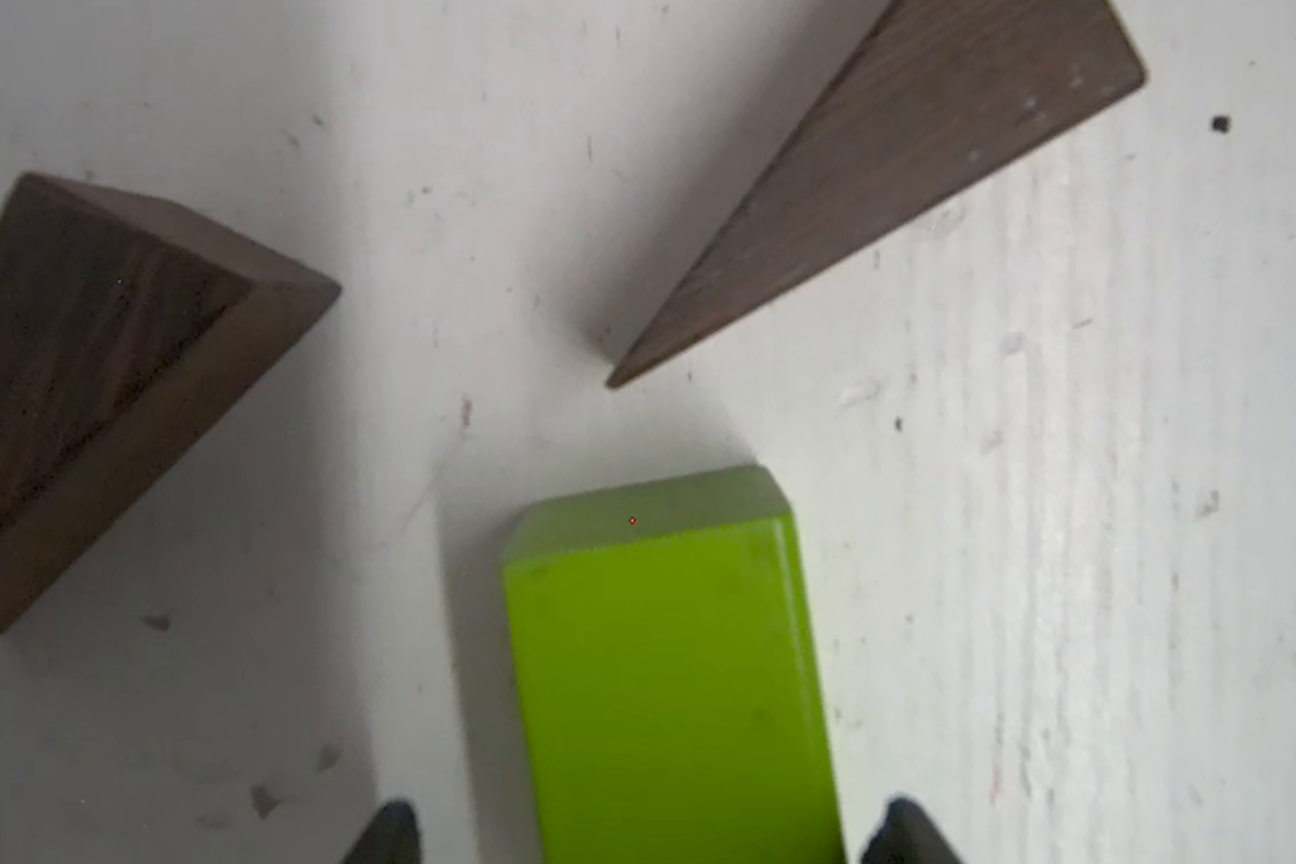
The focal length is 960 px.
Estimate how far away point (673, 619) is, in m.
0.097
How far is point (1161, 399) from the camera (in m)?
0.120
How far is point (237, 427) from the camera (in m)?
0.124
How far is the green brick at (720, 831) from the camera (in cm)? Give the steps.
True size ≈ 3.0 cm
Endpoints: (545, 858), (837, 814)
Apparent size = √((837 - 545)² + (858 - 814)²) = 295 px
Distance from the camera = focal length · true size / apparent size = 960 · 3.0 / 295 = 9.8 cm
